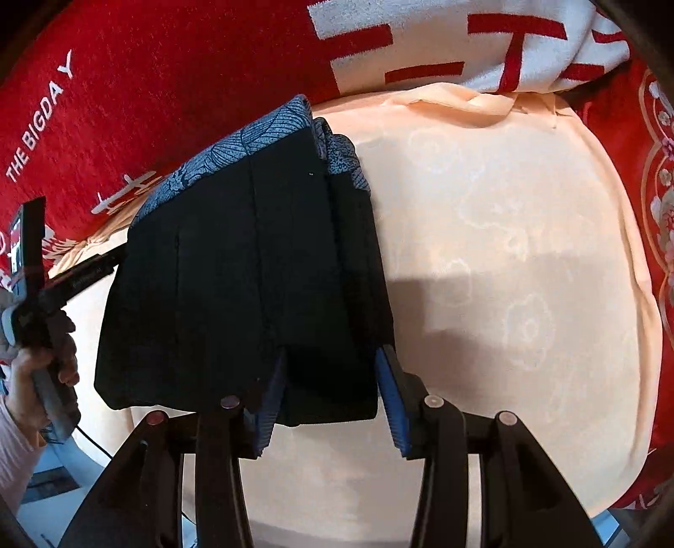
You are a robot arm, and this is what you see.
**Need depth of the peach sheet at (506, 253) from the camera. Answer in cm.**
15 centimeters

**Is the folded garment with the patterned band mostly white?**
No, it is mostly black.

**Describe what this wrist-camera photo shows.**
A folded black garment with a blue patterned band lies on a pale peach cloth, with the gripper's two jaws at its lower edge. Red fabric with white lettering surrounds the cloth. At the left, a hand holds a black handheld device.

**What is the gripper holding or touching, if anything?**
The folded black garment

